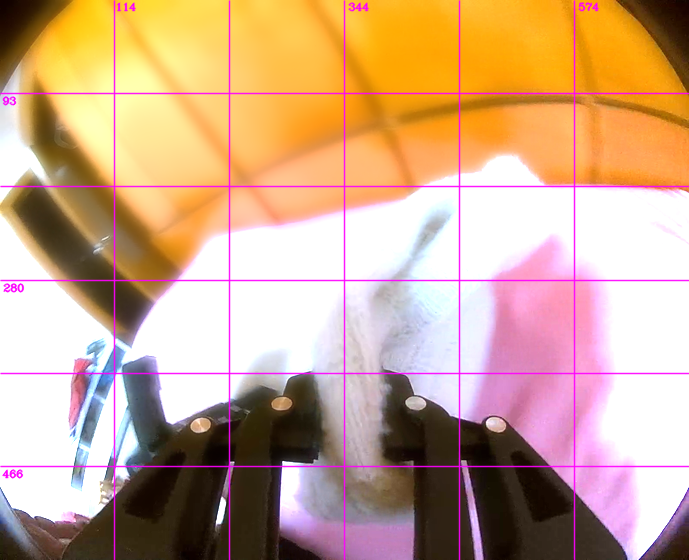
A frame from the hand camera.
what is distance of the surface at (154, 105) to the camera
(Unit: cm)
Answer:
about 41.0 cm
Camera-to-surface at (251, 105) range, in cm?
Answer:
about 38.9 cm
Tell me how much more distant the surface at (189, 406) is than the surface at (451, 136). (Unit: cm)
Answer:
about 9.5 cm
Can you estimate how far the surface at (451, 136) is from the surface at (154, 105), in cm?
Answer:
about 67.3 cm
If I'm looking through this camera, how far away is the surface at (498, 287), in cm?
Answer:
about 28.9 cm
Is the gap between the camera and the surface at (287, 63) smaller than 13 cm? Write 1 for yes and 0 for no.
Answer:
0
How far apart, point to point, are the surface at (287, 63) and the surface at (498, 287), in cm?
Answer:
about 45.1 cm
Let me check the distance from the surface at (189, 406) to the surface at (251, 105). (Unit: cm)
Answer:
about 59.6 cm
